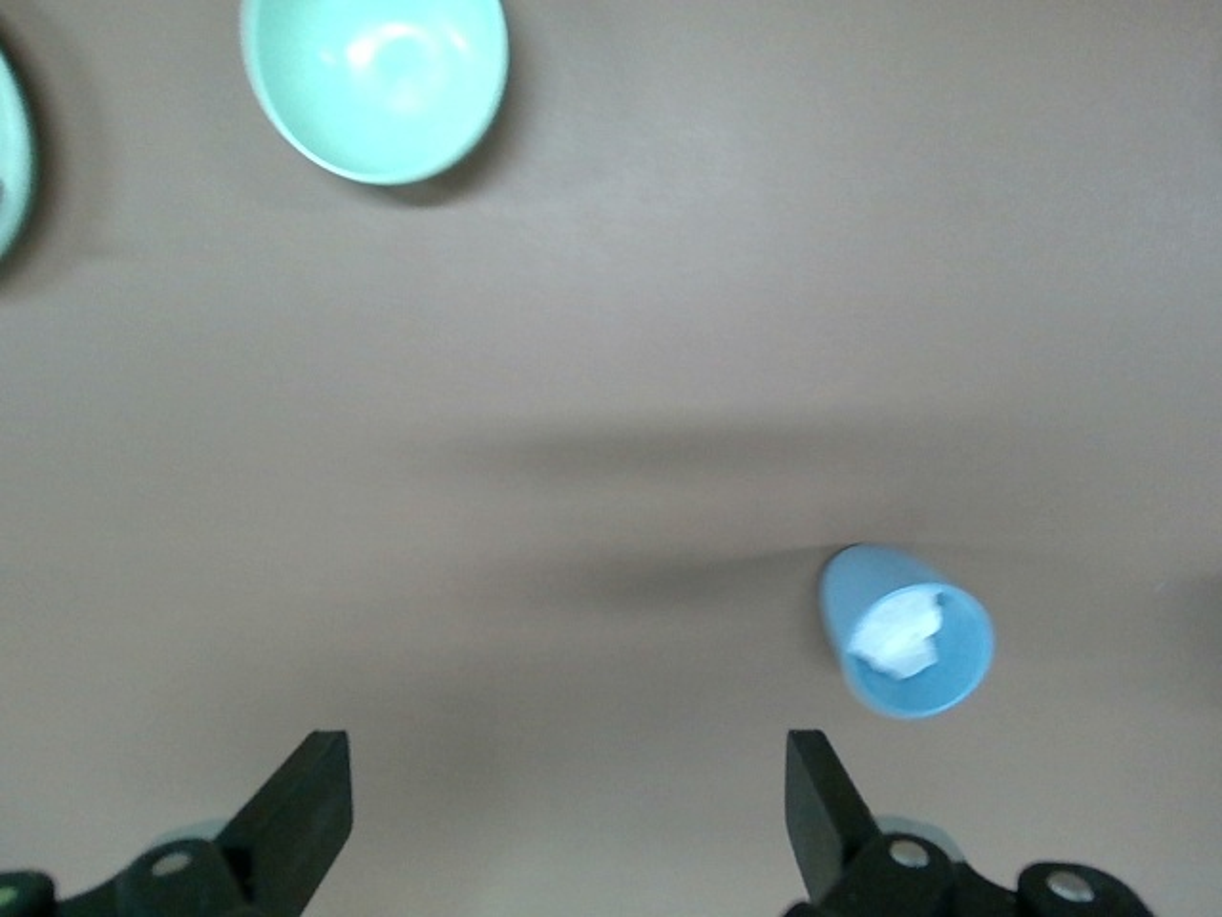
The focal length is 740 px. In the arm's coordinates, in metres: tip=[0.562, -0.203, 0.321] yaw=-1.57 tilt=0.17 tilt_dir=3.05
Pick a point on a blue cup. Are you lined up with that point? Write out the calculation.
Blue cup: pixel (863, 577)
Where the gripper would land: (607, 435)
Error right in the picture ≈ 0.152 m
Error up in the picture ≈ -0.076 m
Picture right, in the arm's axes = (cos(yaw), sin(yaw)) = (cos(-1.57), sin(-1.57)) = (0.001, -1.000)
Picture up, in the arm's axes = (-sin(yaw), cos(yaw)) = (1.000, 0.001)
Move = error right × picture right + error up × picture up = 0.152 × (0.001, -1.000) + (-0.076) × (1.000, 0.001) = (-0.076, -0.152) m
New position = tip + move = (0.562, -0.203) + (-0.076, -0.152) = (0.486, -0.355) m
Distance to move = √((-0.076)² + (-0.152)²) = 0.170 m
Lined up (within 0.02 m)? 0.170 ≥ 0.02, so no
